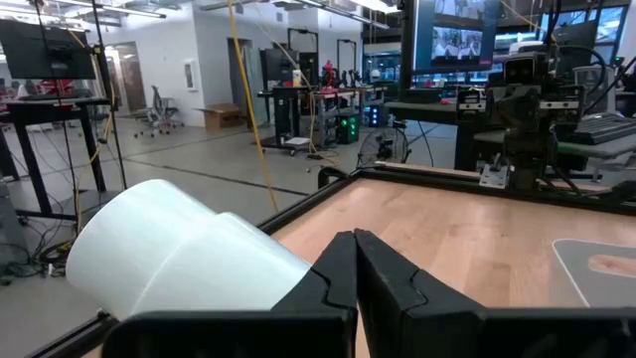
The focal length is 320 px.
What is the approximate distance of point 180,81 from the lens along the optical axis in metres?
5.971

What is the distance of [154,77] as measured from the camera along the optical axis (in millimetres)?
5932

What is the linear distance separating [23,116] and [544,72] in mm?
2883

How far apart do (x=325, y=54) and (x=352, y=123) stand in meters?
1.400

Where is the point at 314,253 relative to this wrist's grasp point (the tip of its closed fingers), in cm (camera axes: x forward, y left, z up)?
(39.1, 2.0, -9.0)

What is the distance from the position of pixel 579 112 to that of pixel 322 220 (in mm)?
442

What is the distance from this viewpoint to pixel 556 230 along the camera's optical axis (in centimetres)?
55.2

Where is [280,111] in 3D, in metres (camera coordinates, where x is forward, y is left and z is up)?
(5.028, 0.622, 1.107)

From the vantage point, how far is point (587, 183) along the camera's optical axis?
31.03 inches

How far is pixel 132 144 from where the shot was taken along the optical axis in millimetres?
5195

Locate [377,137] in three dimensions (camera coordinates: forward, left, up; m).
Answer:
(3.751, -0.658, 0.525)

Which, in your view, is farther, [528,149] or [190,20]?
[190,20]

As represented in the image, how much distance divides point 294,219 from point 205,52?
618.8 centimetres

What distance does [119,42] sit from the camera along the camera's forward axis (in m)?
5.707

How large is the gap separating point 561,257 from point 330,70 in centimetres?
501.3

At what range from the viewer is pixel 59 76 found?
2097 millimetres

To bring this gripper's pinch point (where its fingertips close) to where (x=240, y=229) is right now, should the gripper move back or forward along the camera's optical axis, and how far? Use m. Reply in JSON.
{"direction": "forward", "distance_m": 0.104}

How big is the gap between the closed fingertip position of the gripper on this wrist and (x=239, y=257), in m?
0.109

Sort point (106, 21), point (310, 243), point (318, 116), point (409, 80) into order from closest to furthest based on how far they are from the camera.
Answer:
point (310, 243), point (409, 80), point (318, 116), point (106, 21)

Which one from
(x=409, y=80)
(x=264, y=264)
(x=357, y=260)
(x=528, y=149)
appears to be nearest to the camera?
(x=357, y=260)

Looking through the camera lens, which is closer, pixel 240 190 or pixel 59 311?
pixel 59 311

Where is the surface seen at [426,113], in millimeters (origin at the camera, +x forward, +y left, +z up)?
(1273, -421, 273)

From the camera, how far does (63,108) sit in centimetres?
232.8

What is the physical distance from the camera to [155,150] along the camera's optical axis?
492.9 centimetres

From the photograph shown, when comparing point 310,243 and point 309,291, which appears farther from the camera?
point 310,243

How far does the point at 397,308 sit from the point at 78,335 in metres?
0.390

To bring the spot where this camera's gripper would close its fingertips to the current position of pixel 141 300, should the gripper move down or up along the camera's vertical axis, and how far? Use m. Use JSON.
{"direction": "down", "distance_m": 0.049}
